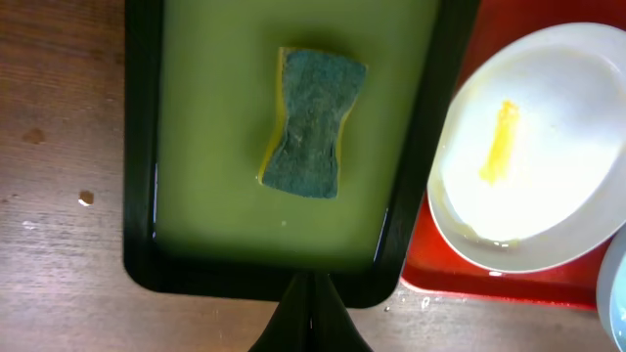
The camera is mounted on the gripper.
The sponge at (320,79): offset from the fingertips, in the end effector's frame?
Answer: The gripper should go 0.4 cm right, 4.0 cm up and 12.7 cm forward.
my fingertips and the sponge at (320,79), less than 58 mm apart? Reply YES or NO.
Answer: NO.
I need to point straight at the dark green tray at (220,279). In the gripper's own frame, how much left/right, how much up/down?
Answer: Move 6.9 cm left and 10.0 cm down.
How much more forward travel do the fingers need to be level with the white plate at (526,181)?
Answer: Still 15.8 cm.
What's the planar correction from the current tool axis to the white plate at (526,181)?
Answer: Move 17.3 cm right and 4.4 cm down.
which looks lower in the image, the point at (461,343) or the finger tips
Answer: The point at (461,343) is lower in the image.
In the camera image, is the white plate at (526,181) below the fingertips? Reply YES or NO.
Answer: NO.
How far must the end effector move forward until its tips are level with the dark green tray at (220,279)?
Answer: Roughly 10.7 cm ahead of the tips.
